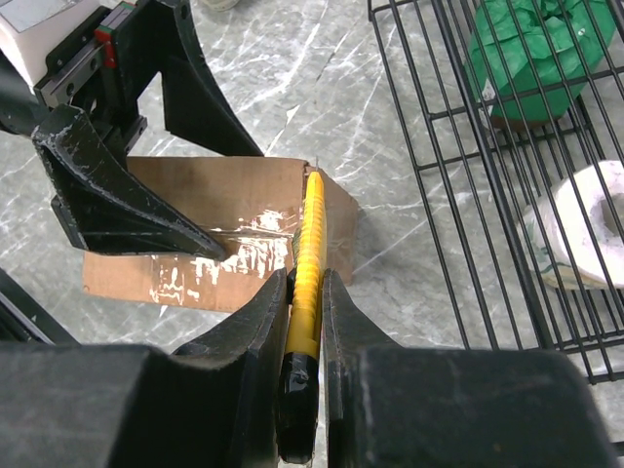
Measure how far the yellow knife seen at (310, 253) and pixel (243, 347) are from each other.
6.4 cm
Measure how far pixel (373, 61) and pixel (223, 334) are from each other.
46.6 cm
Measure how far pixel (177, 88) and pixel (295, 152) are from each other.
24.4 cm
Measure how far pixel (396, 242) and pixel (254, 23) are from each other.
35.4 cm
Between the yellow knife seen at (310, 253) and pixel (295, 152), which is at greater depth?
pixel (295, 152)
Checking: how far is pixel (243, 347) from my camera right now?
7.6 cm
